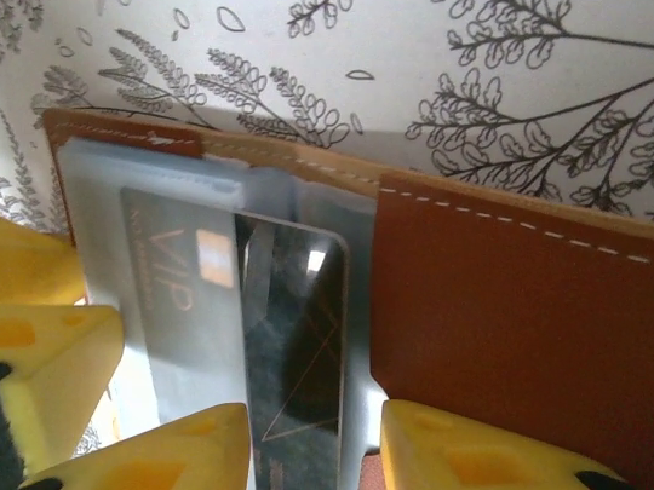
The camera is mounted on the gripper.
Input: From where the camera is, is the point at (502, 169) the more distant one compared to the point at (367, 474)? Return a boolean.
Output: false
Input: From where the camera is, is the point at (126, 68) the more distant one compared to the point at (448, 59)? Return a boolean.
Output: true
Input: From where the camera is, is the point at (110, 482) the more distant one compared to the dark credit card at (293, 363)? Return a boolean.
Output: false
